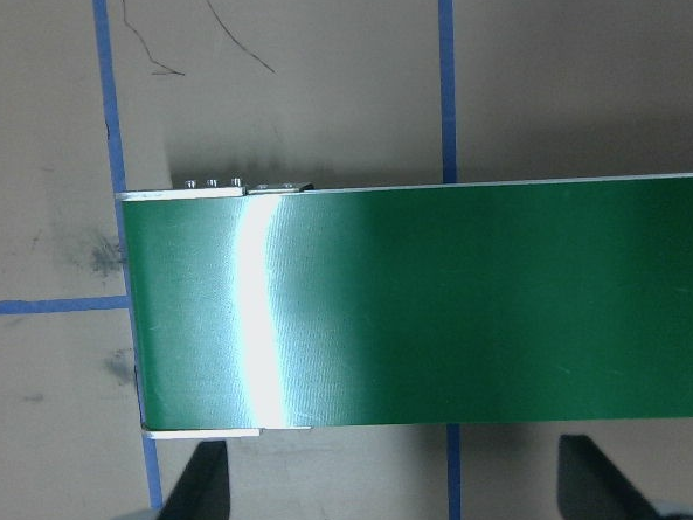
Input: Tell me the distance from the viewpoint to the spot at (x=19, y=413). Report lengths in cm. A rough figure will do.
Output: 44 cm
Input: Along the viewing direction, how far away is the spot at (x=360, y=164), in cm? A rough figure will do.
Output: 39 cm
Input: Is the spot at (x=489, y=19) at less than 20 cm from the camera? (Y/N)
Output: N
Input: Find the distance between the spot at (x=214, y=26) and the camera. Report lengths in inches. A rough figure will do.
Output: 15 in
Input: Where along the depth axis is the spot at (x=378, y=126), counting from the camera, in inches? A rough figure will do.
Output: 15 in
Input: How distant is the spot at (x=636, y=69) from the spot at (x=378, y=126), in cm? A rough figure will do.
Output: 18 cm
